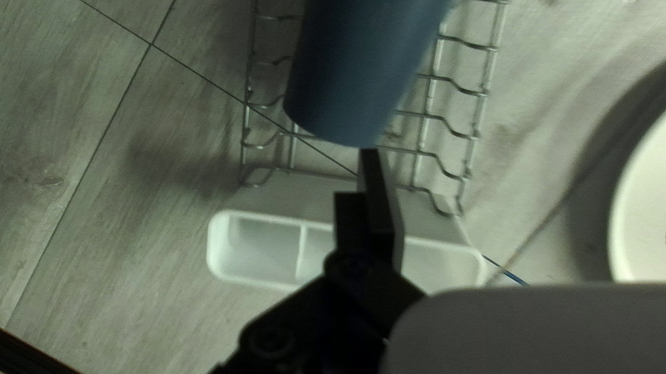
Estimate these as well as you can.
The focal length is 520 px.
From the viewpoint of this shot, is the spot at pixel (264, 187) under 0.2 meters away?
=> no
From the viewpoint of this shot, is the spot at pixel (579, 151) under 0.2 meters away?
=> no
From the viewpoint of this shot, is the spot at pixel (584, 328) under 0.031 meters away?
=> no
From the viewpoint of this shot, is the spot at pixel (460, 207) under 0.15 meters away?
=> no
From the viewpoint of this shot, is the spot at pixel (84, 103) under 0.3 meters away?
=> no
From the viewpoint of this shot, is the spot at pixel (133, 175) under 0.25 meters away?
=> no
